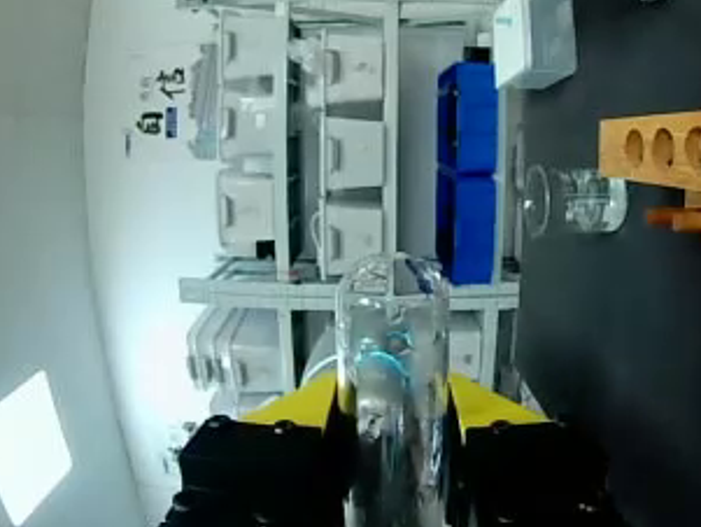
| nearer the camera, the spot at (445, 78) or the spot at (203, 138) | spot at (445, 78) |
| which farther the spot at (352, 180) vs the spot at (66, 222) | spot at (66, 222) |
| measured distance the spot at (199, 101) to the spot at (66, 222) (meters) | 0.98 |
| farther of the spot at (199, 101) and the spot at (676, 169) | spot at (199, 101) |
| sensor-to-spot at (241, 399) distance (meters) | 2.14 |
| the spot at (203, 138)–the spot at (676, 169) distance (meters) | 2.41 |
